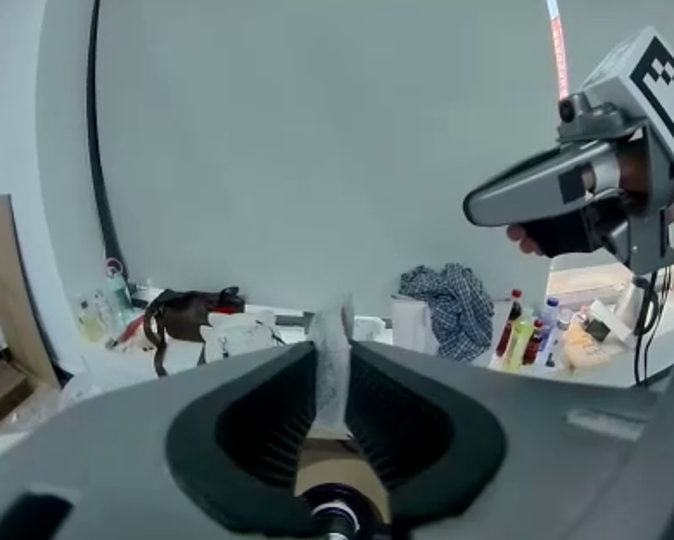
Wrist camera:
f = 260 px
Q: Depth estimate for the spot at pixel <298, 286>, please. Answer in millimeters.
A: 898
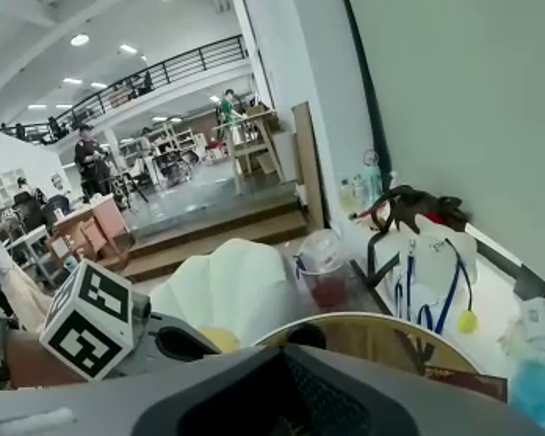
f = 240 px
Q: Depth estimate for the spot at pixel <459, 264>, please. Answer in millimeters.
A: 473
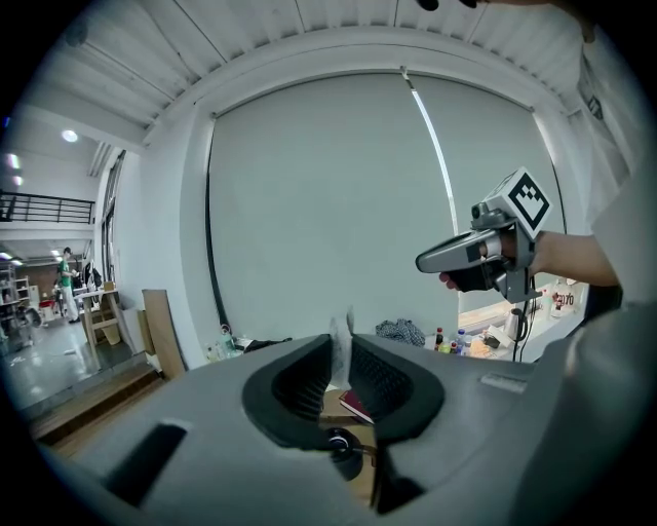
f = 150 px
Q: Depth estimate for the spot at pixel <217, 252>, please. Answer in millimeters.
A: 1050
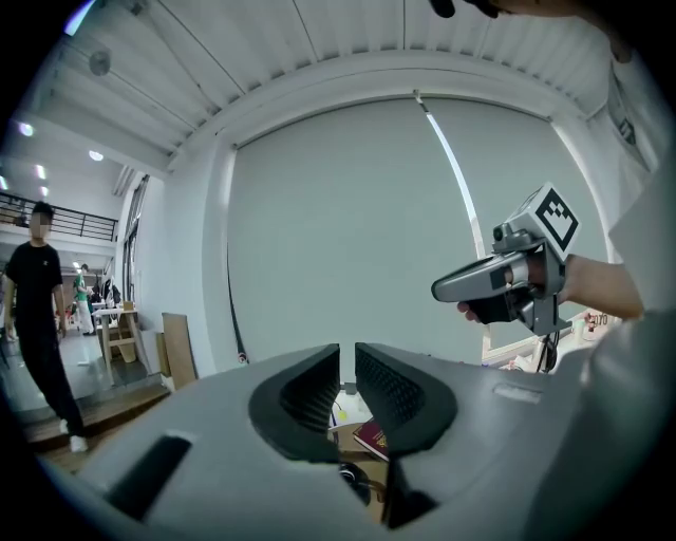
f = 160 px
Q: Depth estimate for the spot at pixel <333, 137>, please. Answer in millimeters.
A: 977
